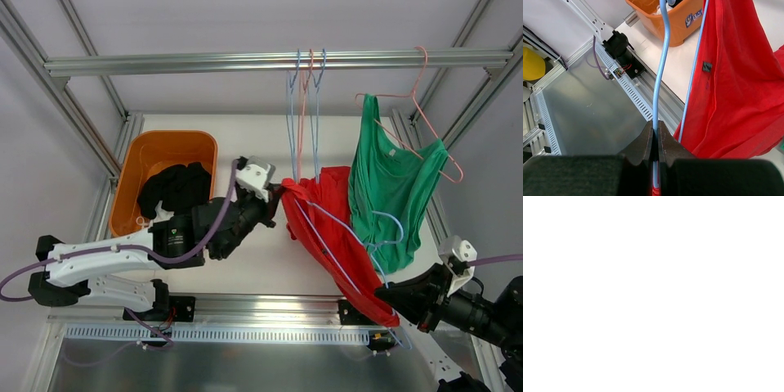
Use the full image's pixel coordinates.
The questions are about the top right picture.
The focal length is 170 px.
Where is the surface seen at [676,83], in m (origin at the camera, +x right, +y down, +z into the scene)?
(0.081, -0.050, 0.595)

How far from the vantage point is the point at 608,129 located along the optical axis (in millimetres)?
617

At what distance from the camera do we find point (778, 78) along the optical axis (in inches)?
15.21

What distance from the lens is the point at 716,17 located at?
0.695ft

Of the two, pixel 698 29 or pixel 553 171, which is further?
pixel 698 29

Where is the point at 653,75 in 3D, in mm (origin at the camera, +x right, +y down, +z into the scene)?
(0, -82, 644)

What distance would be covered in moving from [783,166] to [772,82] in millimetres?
199

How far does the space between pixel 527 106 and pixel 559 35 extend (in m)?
0.385

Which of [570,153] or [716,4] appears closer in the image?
[716,4]

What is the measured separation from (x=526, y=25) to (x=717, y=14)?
799 millimetres

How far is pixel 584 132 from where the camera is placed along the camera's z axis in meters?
0.651

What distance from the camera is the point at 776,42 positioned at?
0.527 metres

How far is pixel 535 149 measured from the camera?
0.706m

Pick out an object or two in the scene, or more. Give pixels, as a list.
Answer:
- red cloth (736,83)
- blue hanger (663,61)

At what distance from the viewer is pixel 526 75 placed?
2.020 metres

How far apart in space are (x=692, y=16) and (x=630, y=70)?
295mm

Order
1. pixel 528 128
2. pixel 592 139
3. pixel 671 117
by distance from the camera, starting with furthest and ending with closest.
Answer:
pixel 528 128 → pixel 592 139 → pixel 671 117

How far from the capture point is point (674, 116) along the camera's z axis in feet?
1.778
